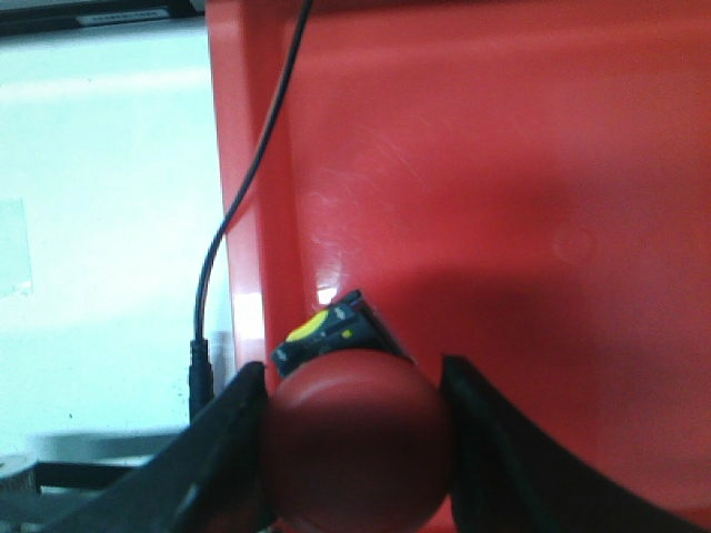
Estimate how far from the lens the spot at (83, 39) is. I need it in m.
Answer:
0.240 m.
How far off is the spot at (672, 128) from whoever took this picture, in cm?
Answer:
22.8 cm.
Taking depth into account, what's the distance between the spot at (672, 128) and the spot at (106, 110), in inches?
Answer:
9.4 in.
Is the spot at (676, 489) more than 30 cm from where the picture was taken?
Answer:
No.
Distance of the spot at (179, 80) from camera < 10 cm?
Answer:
No.
